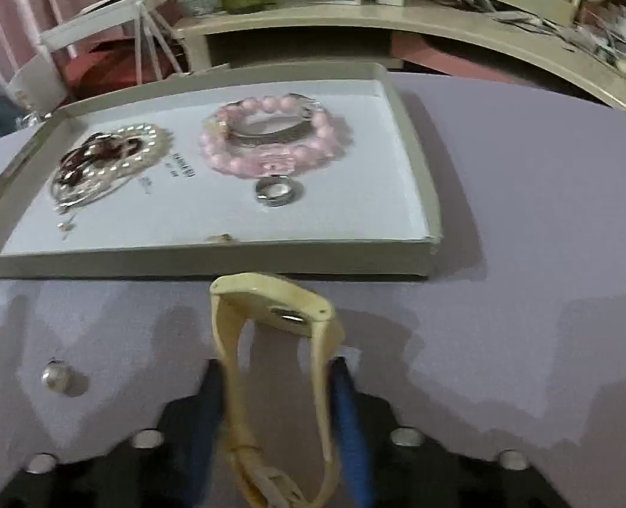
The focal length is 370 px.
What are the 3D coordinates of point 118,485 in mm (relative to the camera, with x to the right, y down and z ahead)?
(-38, 46, 54)

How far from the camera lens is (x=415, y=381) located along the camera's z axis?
0.132 m

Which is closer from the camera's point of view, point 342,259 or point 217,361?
point 217,361

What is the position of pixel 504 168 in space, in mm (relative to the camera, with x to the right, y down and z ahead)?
(127, -58, 215)

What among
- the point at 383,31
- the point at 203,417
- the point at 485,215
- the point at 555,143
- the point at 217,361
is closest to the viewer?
the point at 203,417

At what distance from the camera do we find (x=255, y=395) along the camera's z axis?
0.130 m

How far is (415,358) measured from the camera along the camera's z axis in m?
0.137

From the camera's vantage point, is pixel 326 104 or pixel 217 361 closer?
pixel 217 361

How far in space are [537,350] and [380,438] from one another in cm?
10.3

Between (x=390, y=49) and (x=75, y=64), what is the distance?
0.645m

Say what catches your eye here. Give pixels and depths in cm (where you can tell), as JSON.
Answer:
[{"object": "silver ring", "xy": [276, 191]}, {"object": "small pearl earring", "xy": [56, 375], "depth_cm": 12.7}, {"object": "shallow grey tray", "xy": [189, 267], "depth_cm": 15.5}, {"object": "yellow watch", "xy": [272, 366], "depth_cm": 13.8}, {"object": "pink bead bracelet", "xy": [272, 141]}]

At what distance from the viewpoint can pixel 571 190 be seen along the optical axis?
203 millimetres

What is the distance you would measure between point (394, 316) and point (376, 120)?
15.5 centimetres

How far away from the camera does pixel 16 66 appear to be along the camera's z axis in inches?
27.86

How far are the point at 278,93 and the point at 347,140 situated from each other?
80 millimetres

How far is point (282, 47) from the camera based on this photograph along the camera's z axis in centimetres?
61.2

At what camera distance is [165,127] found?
0.260 meters

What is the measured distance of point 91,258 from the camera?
5.99 inches
